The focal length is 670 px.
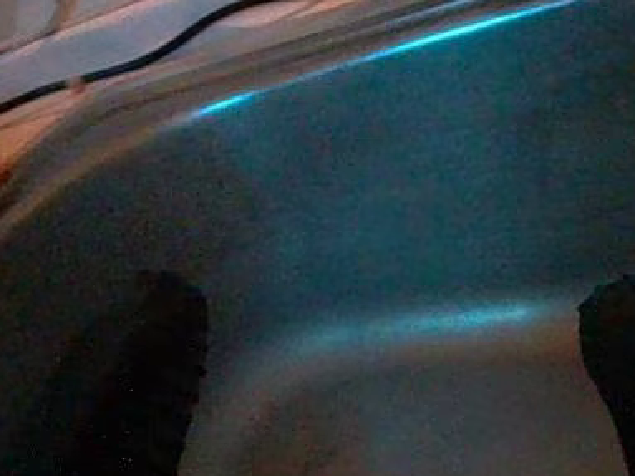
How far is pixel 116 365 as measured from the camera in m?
0.077

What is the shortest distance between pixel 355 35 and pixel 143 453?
0.951 feet

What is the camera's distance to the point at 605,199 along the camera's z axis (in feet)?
1.019

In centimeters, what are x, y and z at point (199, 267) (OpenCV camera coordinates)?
(-6.4, 1.6, 37.0)

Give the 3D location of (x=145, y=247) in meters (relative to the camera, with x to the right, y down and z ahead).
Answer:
(-0.090, 0.005, 0.356)

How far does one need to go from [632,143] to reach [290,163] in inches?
6.52

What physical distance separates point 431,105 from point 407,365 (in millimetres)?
142

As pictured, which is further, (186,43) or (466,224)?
(186,43)

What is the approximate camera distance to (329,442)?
353 millimetres

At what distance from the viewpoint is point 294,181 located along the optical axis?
1.169 ft

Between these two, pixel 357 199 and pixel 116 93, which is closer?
pixel 357 199

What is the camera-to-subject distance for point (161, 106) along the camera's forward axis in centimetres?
37.0

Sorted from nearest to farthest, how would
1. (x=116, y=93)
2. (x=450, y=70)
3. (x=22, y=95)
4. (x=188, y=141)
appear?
(x=450, y=70) → (x=188, y=141) → (x=116, y=93) → (x=22, y=95)

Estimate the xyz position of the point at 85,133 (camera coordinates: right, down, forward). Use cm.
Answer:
(-12.7, -5.7, 37.7)

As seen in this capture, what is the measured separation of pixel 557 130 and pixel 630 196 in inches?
1.85

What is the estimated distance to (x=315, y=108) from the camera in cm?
33.6

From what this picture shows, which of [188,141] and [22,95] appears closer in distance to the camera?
[188,141]

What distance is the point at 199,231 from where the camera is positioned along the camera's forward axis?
36.5 centimetres

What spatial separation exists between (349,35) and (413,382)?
183 millimetres

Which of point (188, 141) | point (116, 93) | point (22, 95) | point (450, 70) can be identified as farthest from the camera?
point (22, 95)

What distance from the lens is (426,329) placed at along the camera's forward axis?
1.208 ft

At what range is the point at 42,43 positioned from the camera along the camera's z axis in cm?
47.1

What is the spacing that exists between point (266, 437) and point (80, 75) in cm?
26.7
